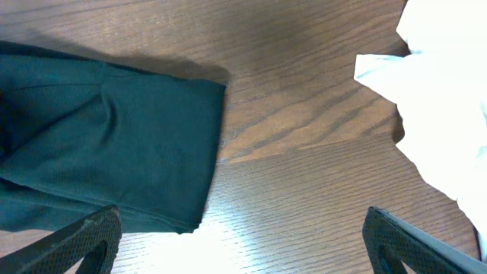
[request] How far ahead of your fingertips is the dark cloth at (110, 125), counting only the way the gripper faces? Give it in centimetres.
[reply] 15.7 centimetres
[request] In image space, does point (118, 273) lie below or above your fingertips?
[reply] below
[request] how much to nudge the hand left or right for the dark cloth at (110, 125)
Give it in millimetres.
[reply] left: 133 millimetres
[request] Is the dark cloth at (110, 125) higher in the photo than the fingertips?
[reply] yes
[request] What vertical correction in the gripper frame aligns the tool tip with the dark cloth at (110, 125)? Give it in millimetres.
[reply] down: 22 millimetres
